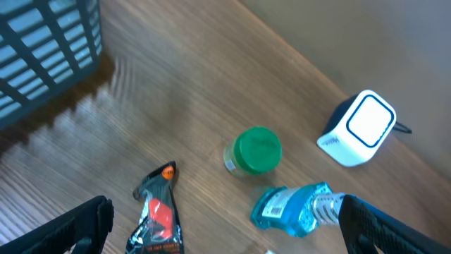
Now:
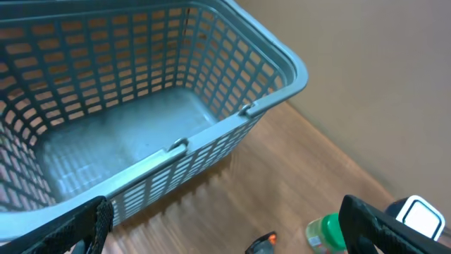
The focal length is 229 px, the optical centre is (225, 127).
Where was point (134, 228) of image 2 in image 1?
out of view
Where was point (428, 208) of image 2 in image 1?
[380, 102]
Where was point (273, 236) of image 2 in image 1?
[169, 169]
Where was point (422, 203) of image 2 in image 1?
[374, 97]
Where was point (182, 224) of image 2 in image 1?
[31, 171]
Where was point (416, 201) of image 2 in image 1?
[368, 96]
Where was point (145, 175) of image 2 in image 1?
out of view
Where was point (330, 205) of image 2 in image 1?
[263, 114]
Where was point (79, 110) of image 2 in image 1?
out of view
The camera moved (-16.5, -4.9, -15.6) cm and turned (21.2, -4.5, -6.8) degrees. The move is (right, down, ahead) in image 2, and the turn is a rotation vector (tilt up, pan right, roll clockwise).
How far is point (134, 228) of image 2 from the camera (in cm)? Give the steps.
Same point in image 1: out of view, so can't triangulate
Depth by eye ≈ 41.5 cm
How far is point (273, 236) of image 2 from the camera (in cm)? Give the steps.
Same point in image 1: (169, 169)
Lens distortion: small
With the camera's turn undone = (169, 169) rotated by (-21.2, 4.5, 6.8) degrees = (171, 258)
Parallax in x = 171 - 273 = -102 px
Pixels from centre = 171 - 225 = -54 px
Depth = (focal length · move right - pixels from centre · move ahead) / parallax = (229 · (-16.5) - (-54) · (-15.6)) / (-102) = (-3778.5 - 842.4) / (-102) = -4620.9 / (-102) = 45.3 cm
